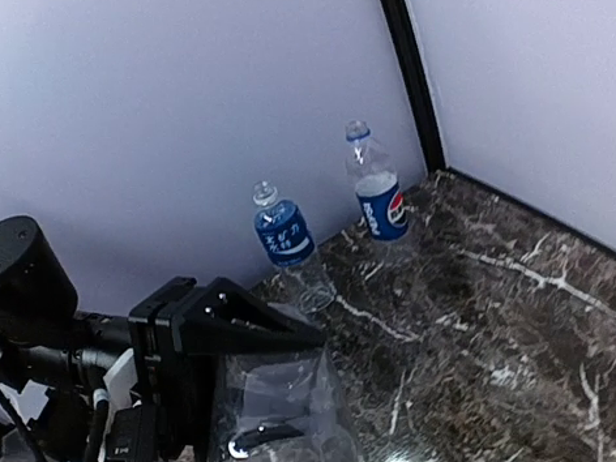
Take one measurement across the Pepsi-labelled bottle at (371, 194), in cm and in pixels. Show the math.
Physical size: about 5.7 cm
Opposite edges: (357, 199), (398, 185)
Size in the image = sqrt((398 - 357)^2 + (199 - 185)^2) = 43 px
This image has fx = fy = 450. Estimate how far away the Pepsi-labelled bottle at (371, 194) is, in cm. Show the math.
Depth = focal length * physical size / size in the image = 450 * 5.7 / 43 = 59.7 cm
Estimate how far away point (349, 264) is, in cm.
71.3
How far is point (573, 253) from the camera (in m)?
0.569
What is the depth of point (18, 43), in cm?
45.1
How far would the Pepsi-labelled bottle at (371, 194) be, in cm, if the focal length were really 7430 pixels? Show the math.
Depth = focal length * physical size / size in the image = 7430 * 5.7 / 43 = 984.9 cm
